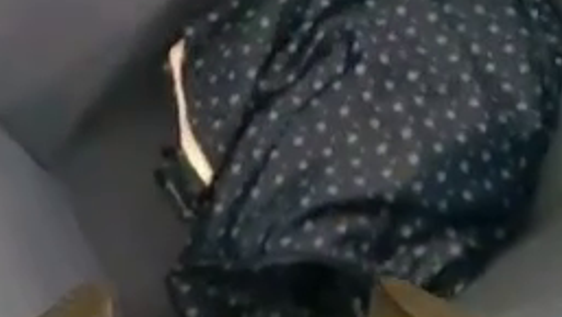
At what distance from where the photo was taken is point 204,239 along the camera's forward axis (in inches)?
16.44

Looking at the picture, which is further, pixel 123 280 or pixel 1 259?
pixel 123 280

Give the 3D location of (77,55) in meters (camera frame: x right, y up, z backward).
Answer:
(-0.123, 0.062, -0.419)

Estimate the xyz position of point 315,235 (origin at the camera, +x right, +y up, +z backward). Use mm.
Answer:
(17, -40, -374)

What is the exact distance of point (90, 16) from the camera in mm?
404

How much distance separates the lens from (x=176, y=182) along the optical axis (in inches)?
17.88

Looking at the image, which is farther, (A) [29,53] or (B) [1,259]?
(A) [29,53]

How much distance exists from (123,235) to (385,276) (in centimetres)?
17.2

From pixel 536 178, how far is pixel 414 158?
95mm

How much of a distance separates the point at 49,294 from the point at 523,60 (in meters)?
0.306

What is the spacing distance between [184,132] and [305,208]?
0.103 meters

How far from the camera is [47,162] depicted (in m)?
0.465

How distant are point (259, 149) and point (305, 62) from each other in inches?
2.30

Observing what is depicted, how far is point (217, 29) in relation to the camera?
17.73 inches

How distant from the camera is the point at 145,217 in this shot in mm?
457

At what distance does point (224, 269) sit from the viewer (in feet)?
1.366

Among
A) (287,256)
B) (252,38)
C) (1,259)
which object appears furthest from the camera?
(252,38)

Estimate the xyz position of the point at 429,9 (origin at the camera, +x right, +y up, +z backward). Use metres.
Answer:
(0.086, 0.087, -0.436)

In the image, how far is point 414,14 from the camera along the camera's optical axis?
434mm

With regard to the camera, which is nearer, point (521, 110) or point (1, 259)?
point (1, 259)

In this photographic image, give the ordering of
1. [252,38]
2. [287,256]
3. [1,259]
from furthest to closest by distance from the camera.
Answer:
[252,38]
[287,256]
[1,259]

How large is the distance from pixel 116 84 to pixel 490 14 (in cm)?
23.6

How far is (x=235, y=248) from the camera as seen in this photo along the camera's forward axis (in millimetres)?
395
